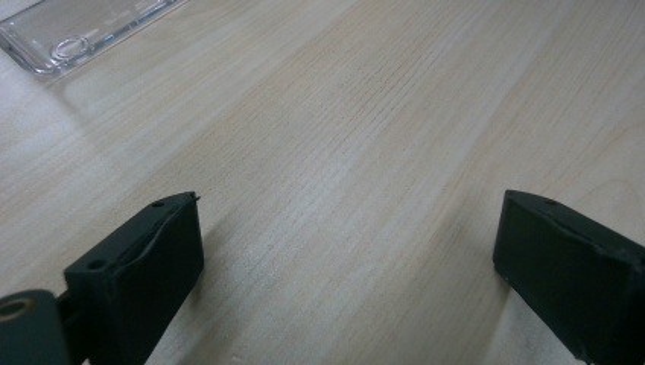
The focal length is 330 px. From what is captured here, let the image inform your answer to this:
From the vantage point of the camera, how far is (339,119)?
0.448ft

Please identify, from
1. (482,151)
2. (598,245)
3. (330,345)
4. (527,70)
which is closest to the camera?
(598,245)

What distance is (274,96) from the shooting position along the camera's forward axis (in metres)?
0.143

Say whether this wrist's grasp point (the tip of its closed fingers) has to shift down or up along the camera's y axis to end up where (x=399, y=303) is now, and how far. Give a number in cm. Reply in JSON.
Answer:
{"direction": "down", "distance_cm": 3.0}

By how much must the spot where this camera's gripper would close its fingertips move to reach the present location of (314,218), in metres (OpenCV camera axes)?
(-0.013, 0.005, 0.002)

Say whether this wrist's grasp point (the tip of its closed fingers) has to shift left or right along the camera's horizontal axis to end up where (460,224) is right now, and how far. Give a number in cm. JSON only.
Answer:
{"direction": "right", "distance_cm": 3.8}

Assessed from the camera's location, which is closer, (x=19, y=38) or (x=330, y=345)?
(x=330, y=345)

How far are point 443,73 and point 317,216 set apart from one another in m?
0.090

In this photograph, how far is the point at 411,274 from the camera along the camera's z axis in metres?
0.106

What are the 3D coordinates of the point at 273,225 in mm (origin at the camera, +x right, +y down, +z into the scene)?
(-17, 15, 115)

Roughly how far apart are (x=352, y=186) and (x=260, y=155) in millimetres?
37

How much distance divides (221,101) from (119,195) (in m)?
0.055

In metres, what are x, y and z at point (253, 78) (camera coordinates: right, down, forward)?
(-0.031, -0.047, 0.148)

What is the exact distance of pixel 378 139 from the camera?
0.432 feet

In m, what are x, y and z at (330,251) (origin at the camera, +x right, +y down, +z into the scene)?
(0.003, 0.023, 0.110)

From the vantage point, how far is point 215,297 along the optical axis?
10.3 centimetres

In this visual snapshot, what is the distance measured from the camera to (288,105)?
0.140 metres

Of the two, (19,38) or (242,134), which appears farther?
(19,38)

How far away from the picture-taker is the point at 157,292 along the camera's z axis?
0.069m

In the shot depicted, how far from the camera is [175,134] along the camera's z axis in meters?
0.133

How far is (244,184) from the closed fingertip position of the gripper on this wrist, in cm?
4.0

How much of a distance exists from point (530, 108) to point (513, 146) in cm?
2.3

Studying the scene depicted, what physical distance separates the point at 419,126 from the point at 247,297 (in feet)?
0.301

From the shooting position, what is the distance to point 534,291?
76 mm

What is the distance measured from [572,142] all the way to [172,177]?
157 millimetres

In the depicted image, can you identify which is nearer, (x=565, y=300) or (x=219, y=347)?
(x=565, y=300)

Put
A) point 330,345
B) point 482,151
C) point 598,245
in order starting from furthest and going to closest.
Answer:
point 482,151, point 330,345, point 598,245
